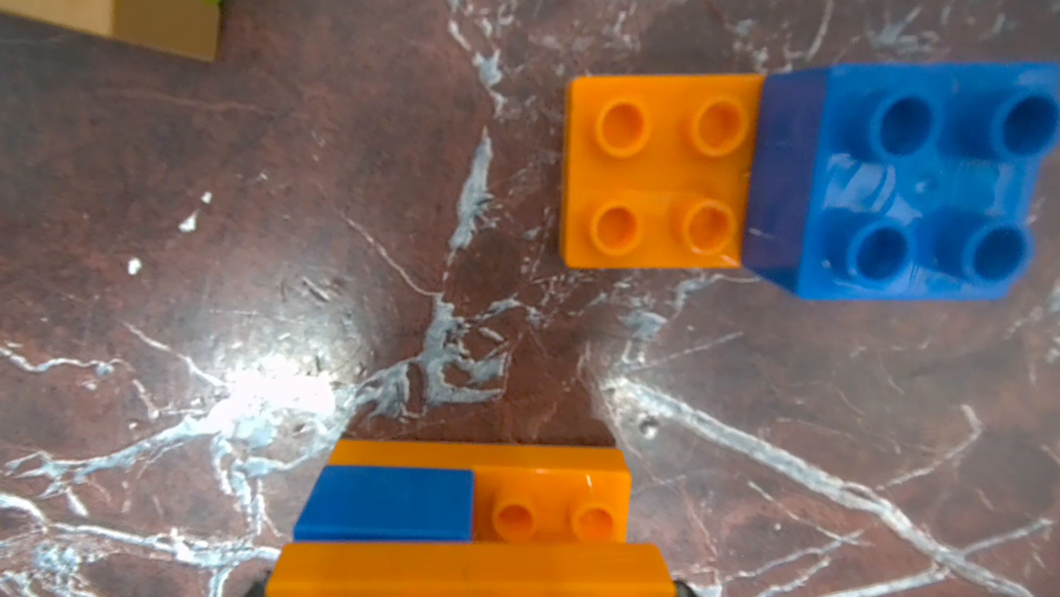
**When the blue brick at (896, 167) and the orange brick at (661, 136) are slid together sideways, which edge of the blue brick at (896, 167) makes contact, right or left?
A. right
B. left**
B. left

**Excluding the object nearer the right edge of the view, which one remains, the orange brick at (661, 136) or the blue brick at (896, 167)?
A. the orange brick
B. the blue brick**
A. the orange brick

